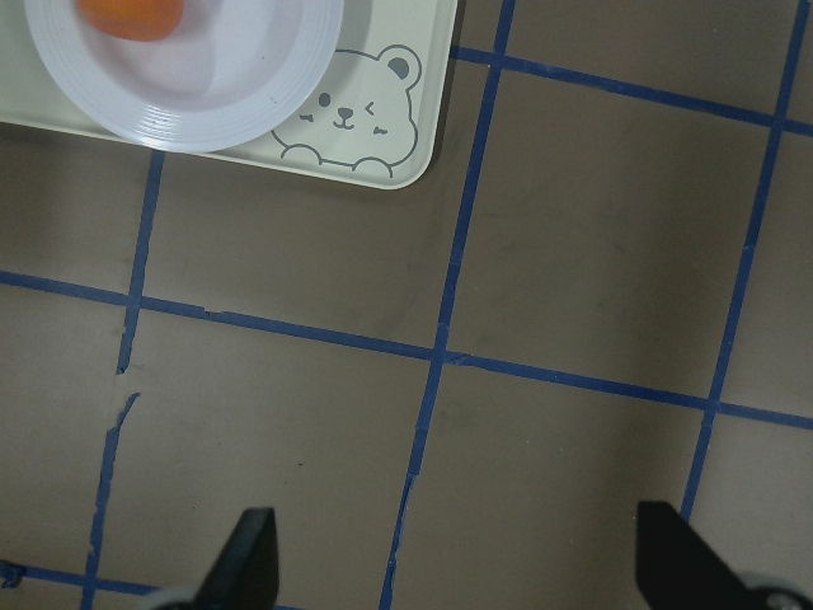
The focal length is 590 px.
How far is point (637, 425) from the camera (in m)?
0.50
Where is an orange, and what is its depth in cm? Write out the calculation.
Location: (134, 19)
Endpoints: (88, 20), (179, 20)
Size in the image = 179 - 88 = 91 px
Real size ~ 6.3 cm
Distance from the camera = focal length * real size / size in the image = 590 * 6.3 / 91 = 40.8 cm
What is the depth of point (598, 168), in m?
0.47
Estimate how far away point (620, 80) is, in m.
0.47
